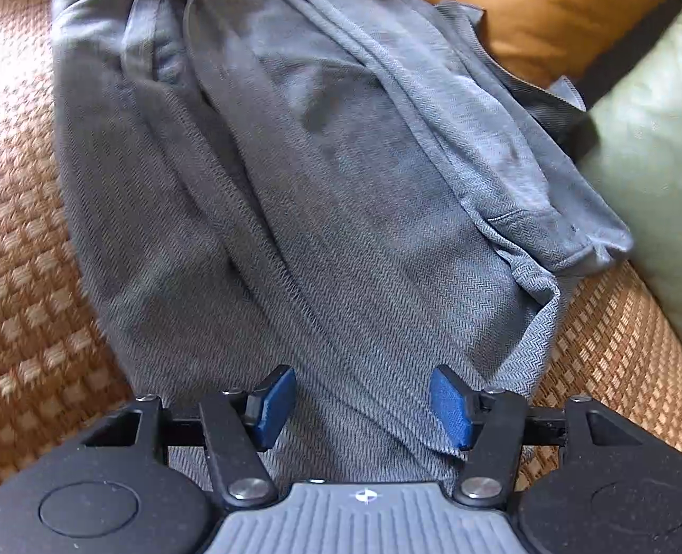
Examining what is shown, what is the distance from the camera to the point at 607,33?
31.6 cm

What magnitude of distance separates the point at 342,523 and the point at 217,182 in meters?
0.158

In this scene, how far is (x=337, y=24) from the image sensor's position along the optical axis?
298mm

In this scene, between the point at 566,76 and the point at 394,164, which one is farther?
the point at 566,76

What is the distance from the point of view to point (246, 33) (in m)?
0.258

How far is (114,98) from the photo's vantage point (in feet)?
0.557

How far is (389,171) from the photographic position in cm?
24.0

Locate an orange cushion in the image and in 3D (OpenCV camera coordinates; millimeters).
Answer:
(541, 6), at (211, -300, 312)

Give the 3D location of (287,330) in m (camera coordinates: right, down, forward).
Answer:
(-0.022, 0.022, 0.159)

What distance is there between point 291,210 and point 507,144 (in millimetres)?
183

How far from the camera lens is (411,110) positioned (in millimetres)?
274

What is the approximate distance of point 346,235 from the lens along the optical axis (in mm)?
185

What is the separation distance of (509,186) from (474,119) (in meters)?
0.069

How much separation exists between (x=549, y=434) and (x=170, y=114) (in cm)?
21.1

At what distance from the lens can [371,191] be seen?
0.735 ft

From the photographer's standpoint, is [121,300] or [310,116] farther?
[310,116]

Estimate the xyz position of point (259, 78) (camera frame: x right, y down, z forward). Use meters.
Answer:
(-0.053, -0.125, 0.222)

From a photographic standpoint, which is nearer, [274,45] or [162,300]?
[162,300]
